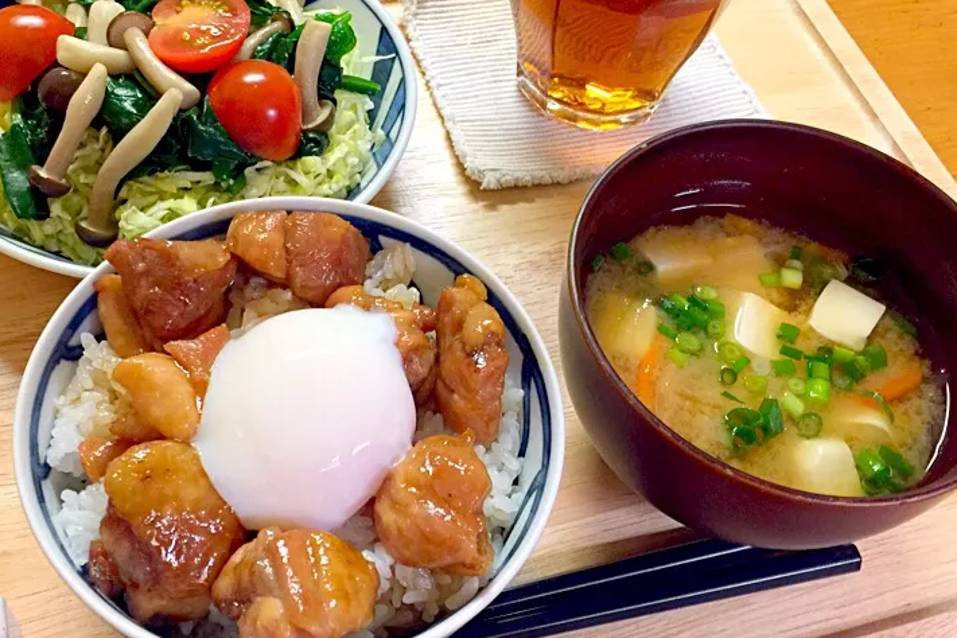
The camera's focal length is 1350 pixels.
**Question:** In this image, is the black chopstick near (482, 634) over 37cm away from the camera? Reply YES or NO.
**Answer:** NO.

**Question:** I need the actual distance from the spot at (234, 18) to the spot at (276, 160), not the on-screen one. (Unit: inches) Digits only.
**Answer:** 1.6

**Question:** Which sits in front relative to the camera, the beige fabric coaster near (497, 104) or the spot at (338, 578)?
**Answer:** spot at (338, 578)

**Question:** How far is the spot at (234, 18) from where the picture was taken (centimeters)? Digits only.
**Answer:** 36.1

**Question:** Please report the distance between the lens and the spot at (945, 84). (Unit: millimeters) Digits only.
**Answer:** 427

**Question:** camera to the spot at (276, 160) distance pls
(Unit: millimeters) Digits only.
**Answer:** 357

